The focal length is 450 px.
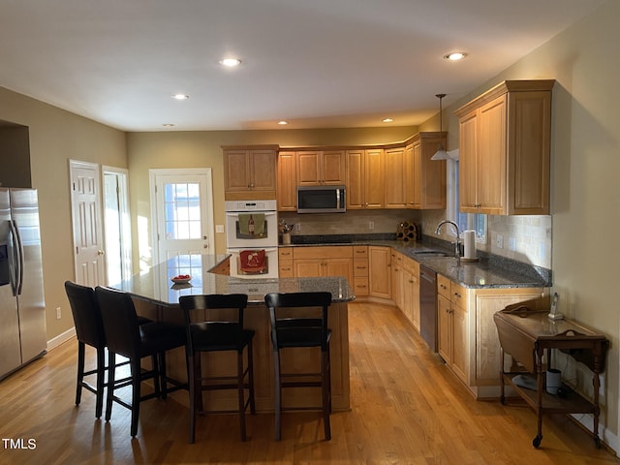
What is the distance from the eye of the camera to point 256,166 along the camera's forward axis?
6.38 m

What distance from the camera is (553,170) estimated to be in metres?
3.16

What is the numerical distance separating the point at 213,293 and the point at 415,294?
8.37 ft

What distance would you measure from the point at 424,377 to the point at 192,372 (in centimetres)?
200

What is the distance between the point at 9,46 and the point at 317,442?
335 centimetres

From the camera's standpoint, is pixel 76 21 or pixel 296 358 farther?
pixel 296 358

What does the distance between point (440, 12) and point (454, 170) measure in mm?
3125

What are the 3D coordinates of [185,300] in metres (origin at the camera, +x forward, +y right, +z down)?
(2.69, -0.75, 0.41)

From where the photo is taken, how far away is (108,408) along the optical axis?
10.3ft

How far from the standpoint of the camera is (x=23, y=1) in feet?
7.83

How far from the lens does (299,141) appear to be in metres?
6.77

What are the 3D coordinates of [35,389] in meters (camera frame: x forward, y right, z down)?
(3.67, -2.26, 1.30)

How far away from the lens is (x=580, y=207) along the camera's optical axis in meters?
2.87

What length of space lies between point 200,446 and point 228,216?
12.9 feet

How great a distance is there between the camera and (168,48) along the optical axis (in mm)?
3172

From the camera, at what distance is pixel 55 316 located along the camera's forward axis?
482cm

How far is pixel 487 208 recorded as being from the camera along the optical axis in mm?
3523

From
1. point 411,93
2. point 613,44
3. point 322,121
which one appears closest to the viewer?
point 613,44

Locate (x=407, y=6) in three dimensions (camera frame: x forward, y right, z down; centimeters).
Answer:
(255, 56, -129)

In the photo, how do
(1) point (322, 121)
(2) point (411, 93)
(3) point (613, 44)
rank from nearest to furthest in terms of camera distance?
(3) point (613, 44) < (2) point (411, 93) < (1) point (322, 121)

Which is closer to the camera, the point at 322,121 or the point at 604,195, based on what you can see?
the point at 604,195

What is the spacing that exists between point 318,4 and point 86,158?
419cm
